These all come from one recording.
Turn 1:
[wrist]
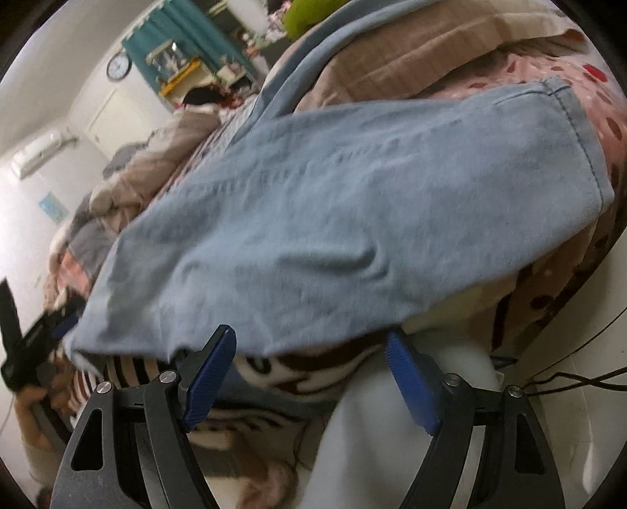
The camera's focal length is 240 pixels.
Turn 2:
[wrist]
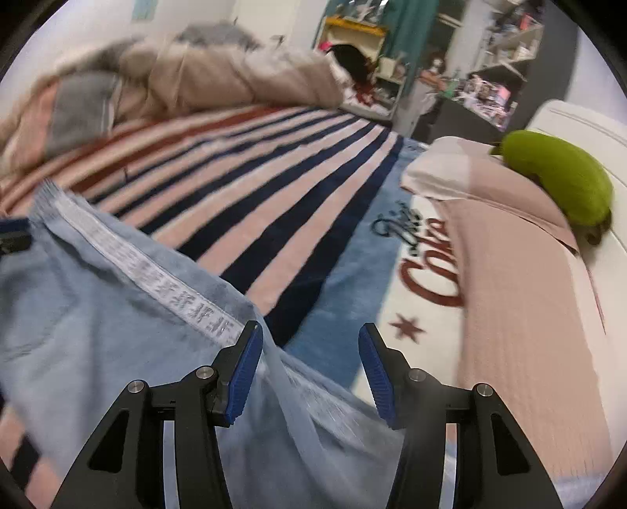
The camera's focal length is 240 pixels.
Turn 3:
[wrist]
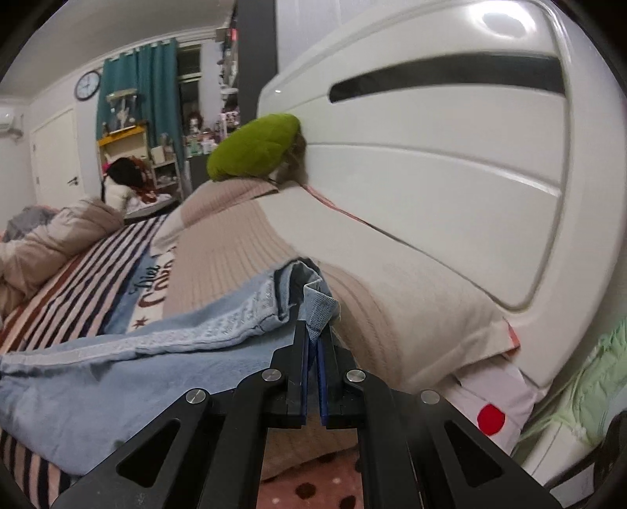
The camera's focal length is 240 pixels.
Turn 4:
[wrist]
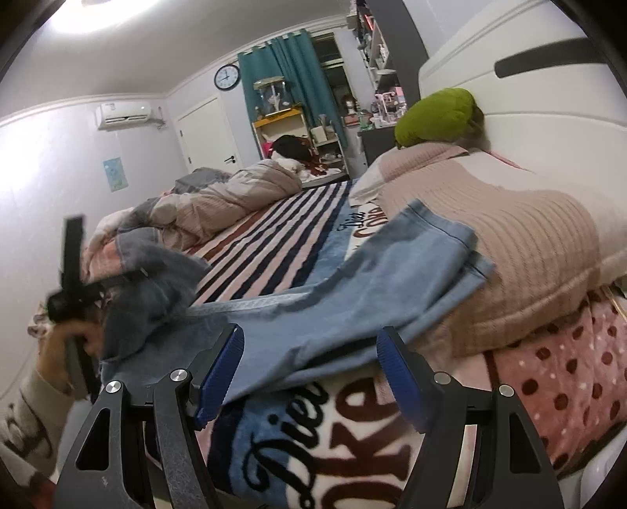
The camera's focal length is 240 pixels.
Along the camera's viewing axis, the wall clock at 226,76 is 251 centimeters out.
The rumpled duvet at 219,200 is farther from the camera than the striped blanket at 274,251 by 38 centimeters.
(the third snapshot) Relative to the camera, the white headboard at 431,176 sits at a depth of 31 centimeters.
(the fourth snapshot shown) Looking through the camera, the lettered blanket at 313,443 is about 18 centimeters away.
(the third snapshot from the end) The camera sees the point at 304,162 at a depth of 45 centimeters.
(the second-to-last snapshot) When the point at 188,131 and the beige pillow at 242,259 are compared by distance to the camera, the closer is the beige pillow at 242,259.
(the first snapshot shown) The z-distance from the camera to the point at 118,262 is 20 centimeters.
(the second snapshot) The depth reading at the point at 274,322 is 21 centimeters.
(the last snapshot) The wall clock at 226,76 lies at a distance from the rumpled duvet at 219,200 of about 290 centimeters.
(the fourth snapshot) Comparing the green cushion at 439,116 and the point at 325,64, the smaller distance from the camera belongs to the green cushion at 439,116.
